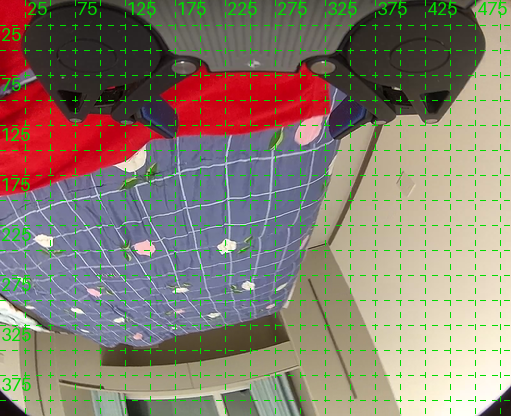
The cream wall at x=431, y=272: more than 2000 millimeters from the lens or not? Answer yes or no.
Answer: no
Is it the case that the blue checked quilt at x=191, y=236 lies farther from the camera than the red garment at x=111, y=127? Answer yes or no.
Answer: yes
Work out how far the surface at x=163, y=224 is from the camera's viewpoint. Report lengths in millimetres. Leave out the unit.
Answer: 365
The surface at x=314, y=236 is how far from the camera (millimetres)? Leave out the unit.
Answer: 1682
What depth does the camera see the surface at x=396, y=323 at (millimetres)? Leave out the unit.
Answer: 1025
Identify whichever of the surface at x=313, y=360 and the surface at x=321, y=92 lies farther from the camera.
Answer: surface at x=313, y=360
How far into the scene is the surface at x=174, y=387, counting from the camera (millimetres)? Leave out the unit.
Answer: 1052
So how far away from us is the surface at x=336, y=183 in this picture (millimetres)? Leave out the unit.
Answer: 1318
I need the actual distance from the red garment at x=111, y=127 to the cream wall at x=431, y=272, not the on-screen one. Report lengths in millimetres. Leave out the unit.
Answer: 1205
